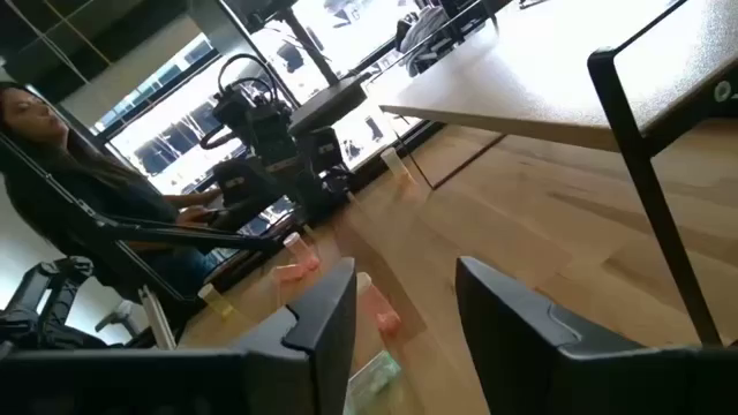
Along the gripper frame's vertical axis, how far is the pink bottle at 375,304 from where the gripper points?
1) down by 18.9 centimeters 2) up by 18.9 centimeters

1

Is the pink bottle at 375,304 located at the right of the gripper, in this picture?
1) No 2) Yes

1

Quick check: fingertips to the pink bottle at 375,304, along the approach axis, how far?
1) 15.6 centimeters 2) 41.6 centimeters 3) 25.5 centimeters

3

